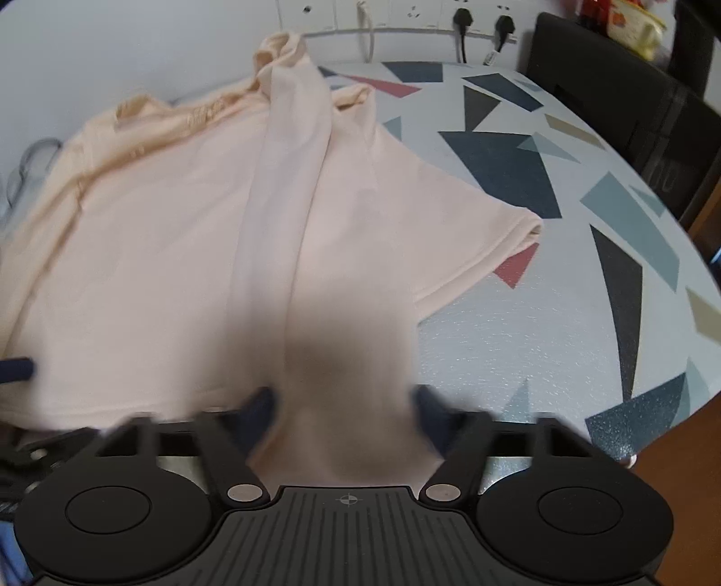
Operator: ok so point (500, 220) and point (110, 357), which one is further away from the camera in this shot
Robot: Point (500, 220)
Operator: Is point (540, 243) or the table at (517, 315) the nearer one?
Robot: The table at (517, 315)
Operator: Depth-wise, point (533, 273) or point (295, 336): which comes first?
Robot: Point (295, 336)
